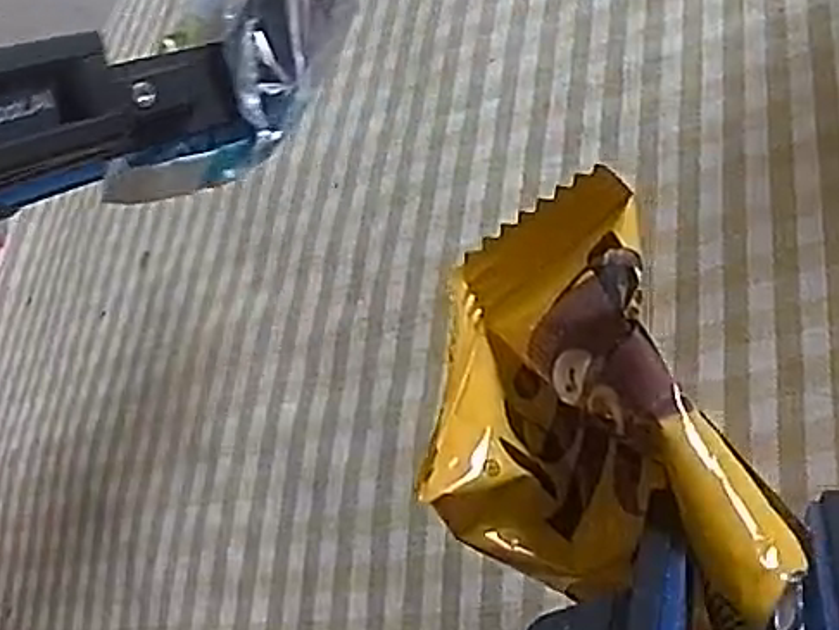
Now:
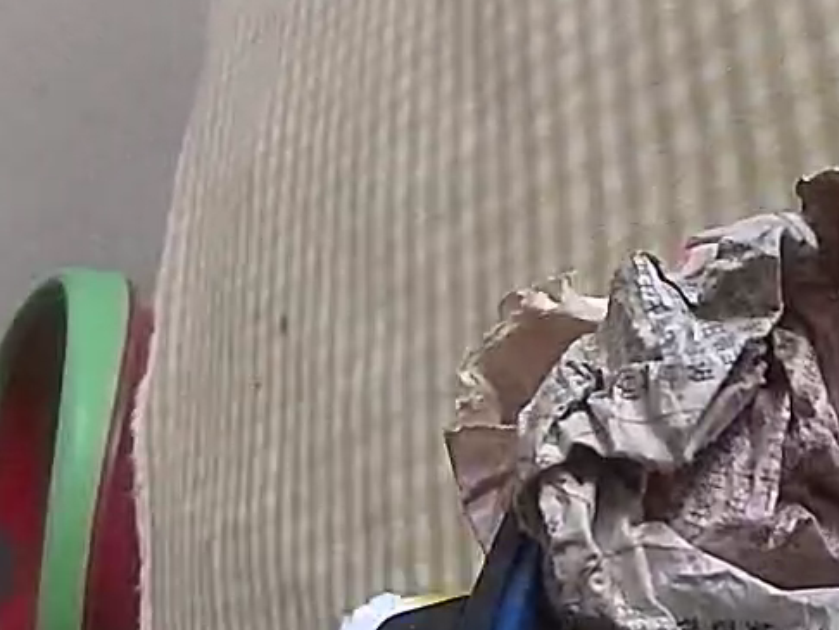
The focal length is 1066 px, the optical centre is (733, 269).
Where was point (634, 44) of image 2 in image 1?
[560, 66]
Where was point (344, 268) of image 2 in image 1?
[221, 217]
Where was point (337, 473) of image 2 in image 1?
[169, 405]
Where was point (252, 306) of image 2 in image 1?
[114, 238]
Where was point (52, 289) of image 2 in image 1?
out of view
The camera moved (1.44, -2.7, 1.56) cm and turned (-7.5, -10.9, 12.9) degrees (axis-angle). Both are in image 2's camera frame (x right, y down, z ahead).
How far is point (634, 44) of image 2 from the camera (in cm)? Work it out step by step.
Match in image 1: (560, 66)
Lens distortion: small
Corrected for the turn = (560, 66) rotated by (7.5, 10.9, -12.9) degrees = (703, -55)
Disparity in y = -55 - 44 = -99 px
Pixels from centre = -55 - 269 = -324 px
Depth = (focal length * move down - pixels from centre * move ahead) / disparity = (1066 * (-2.7) - (-324) * 1.56) / (-99) = (-2878.2 - (-505.44)) / (-99) = -2372.76 / (-99) = 24.0 cm
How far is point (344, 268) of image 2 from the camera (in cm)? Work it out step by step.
Match in image 1: (221, 217)
Lens distortion: too large to triangulate
Depth: about 30.0 cm
